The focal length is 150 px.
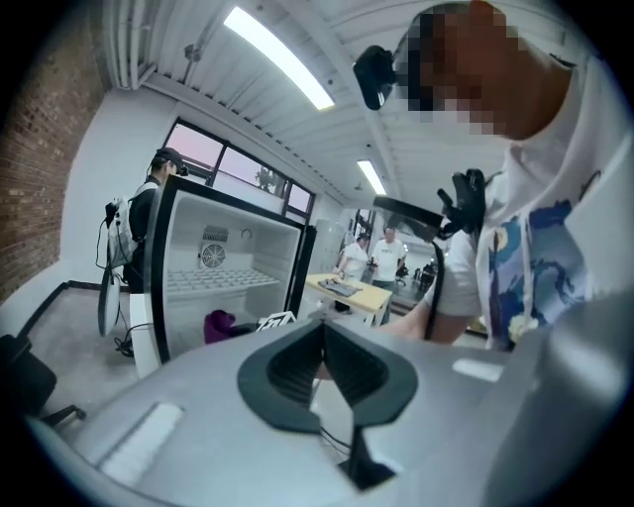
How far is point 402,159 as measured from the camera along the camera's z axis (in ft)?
6.038

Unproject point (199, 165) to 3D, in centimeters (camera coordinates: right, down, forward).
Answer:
(-170.4, -121.1, 171.5)

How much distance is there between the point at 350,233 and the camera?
424.4cm

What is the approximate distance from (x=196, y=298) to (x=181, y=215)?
0.266 meters

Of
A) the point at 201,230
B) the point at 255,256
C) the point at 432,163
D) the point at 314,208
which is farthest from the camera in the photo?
the point at 314,208

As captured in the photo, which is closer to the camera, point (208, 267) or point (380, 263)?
point (208, 267)

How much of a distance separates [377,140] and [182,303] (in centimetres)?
211.2

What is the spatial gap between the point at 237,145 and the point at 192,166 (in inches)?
32.03

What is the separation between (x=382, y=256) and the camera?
2094 mm

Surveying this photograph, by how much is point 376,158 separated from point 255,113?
1.913 meters

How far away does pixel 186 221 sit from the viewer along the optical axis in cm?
33.4

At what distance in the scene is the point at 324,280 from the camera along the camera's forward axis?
1527 millimetres

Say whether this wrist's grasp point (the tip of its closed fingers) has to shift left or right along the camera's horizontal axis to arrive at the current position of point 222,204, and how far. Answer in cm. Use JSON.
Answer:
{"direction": "left", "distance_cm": 17.0}

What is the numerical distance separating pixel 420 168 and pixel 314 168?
2.011 meters

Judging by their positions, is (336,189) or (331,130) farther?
(336,189)

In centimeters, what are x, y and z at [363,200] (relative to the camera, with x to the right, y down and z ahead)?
(133.9, -133.4, 399.4)

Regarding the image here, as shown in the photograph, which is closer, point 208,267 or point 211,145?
point 208,267

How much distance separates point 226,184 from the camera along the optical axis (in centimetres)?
211.6

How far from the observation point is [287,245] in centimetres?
45.6

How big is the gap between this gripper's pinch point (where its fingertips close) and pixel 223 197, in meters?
0.251

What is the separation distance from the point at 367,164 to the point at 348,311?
92.52 inches

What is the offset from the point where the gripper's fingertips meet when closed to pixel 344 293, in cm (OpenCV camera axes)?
(24.4, 34.7, 115.2)

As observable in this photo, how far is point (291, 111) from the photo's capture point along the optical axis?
4.822 feet

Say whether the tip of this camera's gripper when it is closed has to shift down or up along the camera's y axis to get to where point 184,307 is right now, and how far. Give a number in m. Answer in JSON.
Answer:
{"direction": "down", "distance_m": 0.136}

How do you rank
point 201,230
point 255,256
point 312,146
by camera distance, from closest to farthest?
point 201,230, point 255,256, point 312,146

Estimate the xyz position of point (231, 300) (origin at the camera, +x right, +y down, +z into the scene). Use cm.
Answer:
(-31.3, 19.7, 49.9)

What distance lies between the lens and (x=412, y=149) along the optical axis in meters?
1.552
